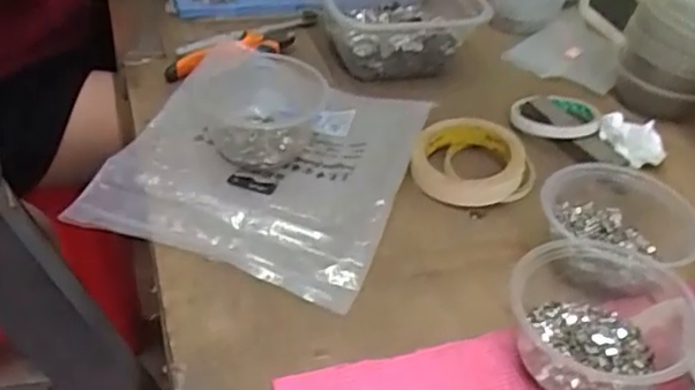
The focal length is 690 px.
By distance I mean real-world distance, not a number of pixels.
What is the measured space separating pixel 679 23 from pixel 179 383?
0.575 metres

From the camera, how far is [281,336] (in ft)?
1.537

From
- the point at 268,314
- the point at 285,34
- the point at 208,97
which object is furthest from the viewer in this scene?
the point at 285,34

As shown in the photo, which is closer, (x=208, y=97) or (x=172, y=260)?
(x=172, y=260)

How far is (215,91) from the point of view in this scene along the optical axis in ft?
2.161

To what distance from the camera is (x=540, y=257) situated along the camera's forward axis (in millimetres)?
462

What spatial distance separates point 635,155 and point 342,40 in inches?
12.10

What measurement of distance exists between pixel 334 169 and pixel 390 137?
0.062m

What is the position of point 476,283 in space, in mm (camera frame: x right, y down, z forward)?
(99, 68, 528)

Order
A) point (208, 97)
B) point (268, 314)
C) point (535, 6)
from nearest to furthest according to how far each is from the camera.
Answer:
point (268, 314)
point (208, 97)
point (535, 6)

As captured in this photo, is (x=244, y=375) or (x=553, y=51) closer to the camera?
(x=244, y=375)

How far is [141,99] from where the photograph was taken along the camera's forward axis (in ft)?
2.221

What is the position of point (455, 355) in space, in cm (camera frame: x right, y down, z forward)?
(7.2, 10.8, 46.1)

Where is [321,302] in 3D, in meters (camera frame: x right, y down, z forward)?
(-0.019, 0.078, 0.494)

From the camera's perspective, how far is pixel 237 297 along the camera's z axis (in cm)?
48.1

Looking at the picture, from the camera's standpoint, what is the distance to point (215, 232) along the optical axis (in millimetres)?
550

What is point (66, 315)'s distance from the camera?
830mm

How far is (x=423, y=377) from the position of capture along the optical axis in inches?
17.43

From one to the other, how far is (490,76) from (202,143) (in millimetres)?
324

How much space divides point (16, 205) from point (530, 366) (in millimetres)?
555

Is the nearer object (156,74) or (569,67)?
(156,74)

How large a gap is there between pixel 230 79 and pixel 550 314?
1.204 feet

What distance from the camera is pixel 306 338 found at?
1.532 ft
